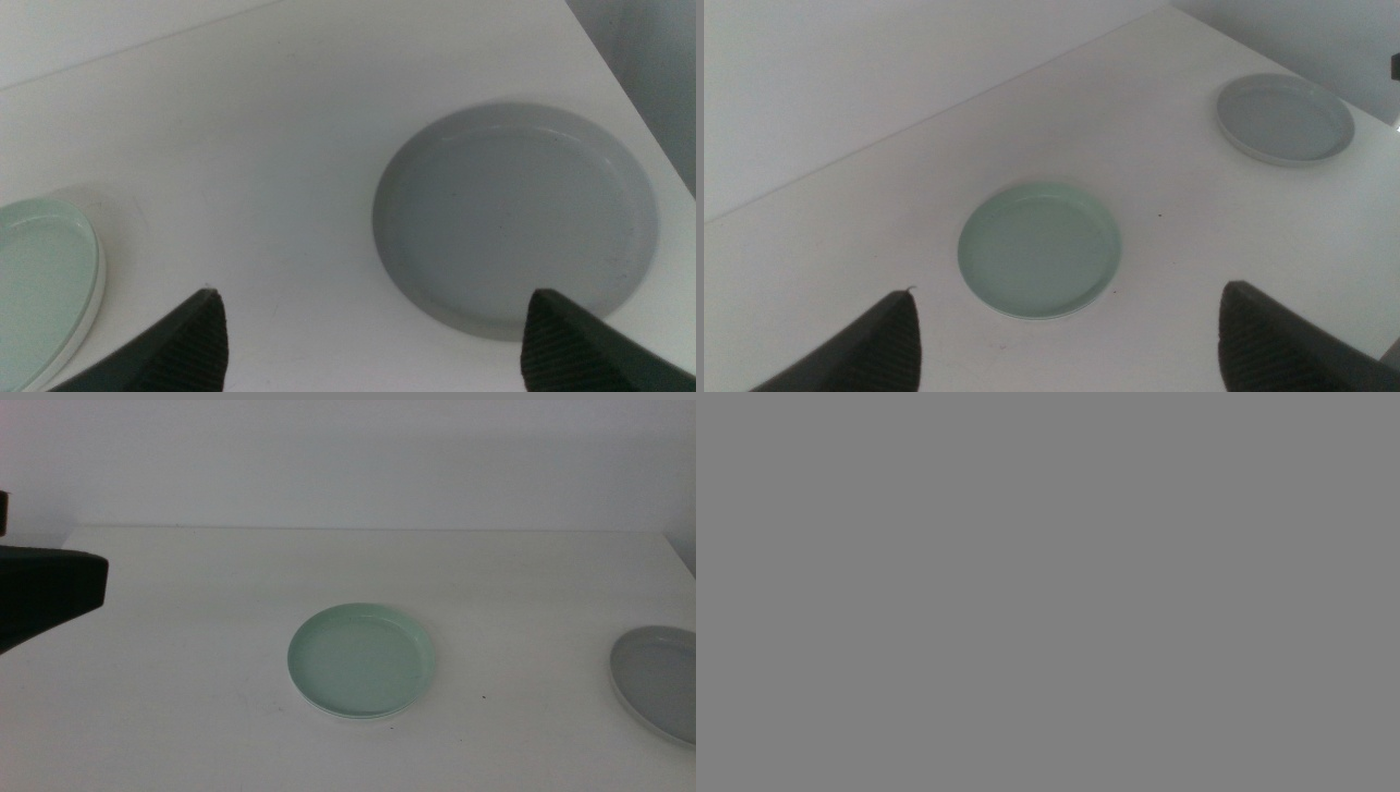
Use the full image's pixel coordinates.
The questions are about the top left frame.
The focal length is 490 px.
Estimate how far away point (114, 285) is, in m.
0.40
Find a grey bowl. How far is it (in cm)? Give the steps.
Pixel: (517, 212)
Opposite edges: (380, 258), (647, 179)
Span in pixels = sqrt((647 - 380)^2 + (258 - 179)^2) = 278 px
True span ≈ 18.7 cm
Distance = focal length * true span / span in pixels = 490 * 18.7 / 278 = 33.0 cm
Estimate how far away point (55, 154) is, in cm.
50.7
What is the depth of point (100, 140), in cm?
50.3
